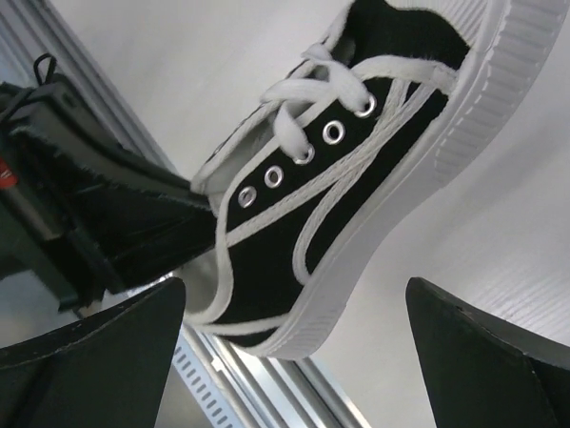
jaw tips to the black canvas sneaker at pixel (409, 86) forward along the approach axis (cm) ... 4.0
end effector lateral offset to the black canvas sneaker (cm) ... right by 4.0
